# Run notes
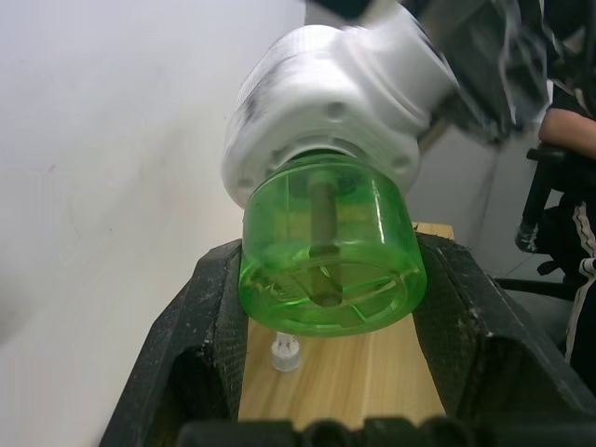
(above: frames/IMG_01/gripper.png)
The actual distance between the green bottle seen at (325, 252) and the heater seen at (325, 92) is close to 4 cm.
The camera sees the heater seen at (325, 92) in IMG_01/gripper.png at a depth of 8 cm.
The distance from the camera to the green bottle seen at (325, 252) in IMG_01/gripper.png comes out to 7 cm.
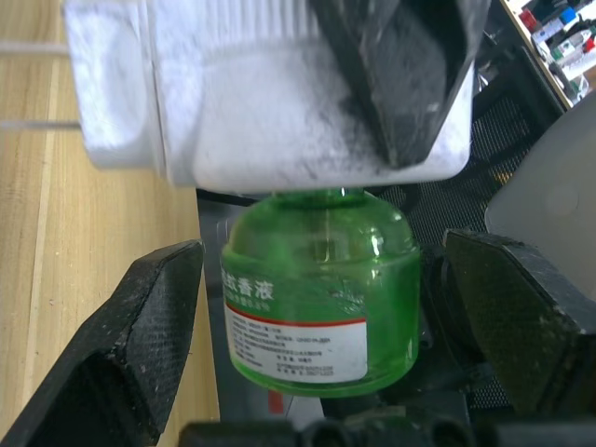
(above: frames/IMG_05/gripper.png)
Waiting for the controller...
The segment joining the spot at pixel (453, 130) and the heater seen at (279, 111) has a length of 3 cm.
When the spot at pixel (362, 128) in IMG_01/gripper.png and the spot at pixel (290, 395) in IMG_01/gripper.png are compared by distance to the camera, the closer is the spot at pixel (362, 128) in IMG_01/gripper.png.
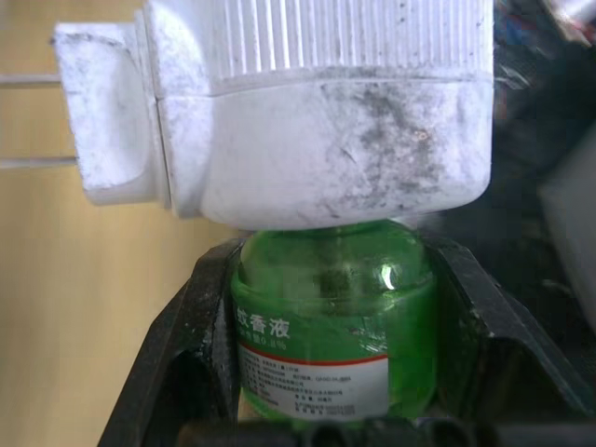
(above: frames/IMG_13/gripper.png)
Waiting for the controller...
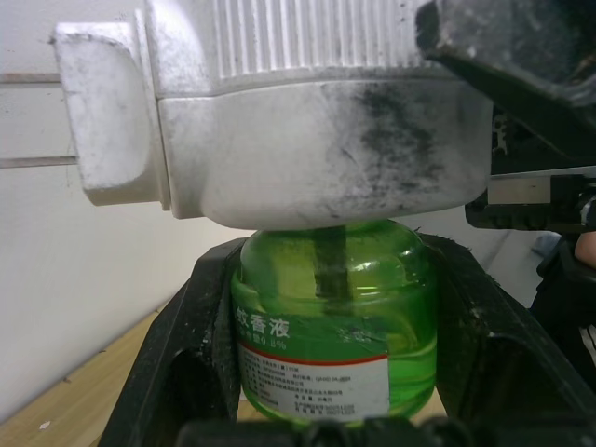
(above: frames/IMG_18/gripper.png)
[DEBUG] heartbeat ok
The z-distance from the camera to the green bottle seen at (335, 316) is 6 cm.
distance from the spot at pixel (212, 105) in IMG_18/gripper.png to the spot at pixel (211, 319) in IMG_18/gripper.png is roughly 4 cm
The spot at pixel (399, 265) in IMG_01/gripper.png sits 7 cm from the camera.
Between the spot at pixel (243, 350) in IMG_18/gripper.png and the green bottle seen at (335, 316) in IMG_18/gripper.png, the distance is 2 cm.
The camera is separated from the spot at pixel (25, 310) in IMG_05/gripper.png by 20 cm.
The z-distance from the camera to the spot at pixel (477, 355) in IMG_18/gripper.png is 6 cm.
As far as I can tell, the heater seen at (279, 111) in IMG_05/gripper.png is 6 cm from the camera.
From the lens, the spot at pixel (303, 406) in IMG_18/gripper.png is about 7 cm away.
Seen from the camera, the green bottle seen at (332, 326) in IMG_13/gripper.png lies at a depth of 6 cm.
